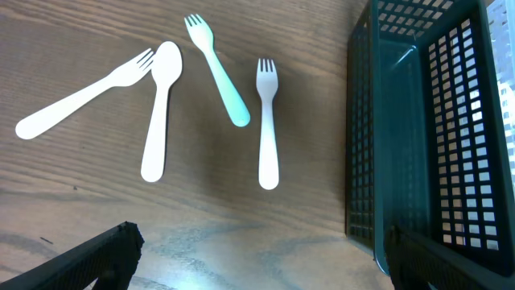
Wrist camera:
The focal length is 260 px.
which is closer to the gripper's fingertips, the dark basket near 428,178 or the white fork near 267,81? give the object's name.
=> white fork
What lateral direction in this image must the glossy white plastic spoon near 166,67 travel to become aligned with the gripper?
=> right
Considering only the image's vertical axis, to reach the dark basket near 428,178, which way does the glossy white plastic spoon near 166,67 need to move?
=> down
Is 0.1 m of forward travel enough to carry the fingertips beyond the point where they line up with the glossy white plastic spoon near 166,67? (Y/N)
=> N
